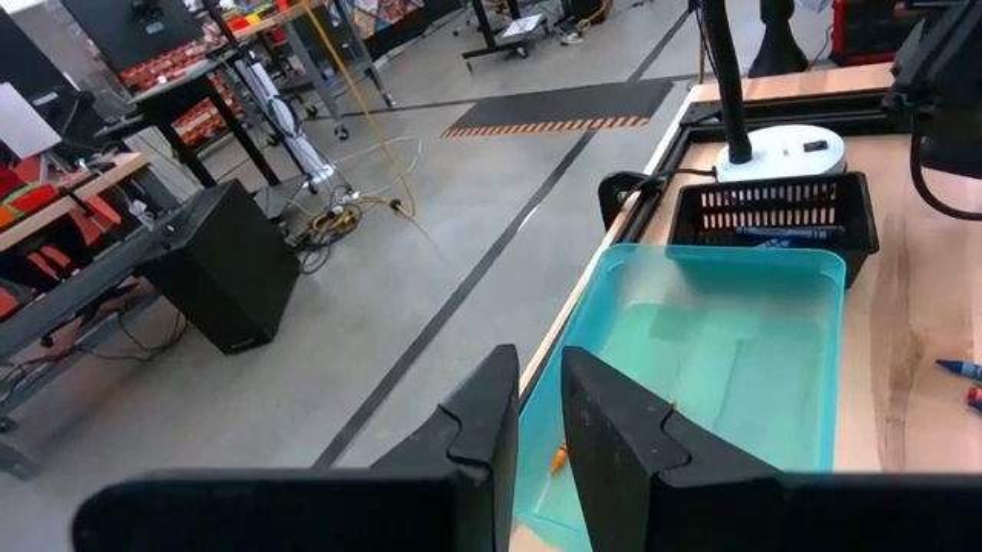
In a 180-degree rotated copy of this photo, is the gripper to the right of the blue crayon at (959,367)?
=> yes
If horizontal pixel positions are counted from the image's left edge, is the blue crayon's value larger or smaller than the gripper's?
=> larger
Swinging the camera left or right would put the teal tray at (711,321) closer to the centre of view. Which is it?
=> right
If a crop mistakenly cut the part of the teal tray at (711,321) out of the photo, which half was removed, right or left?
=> right
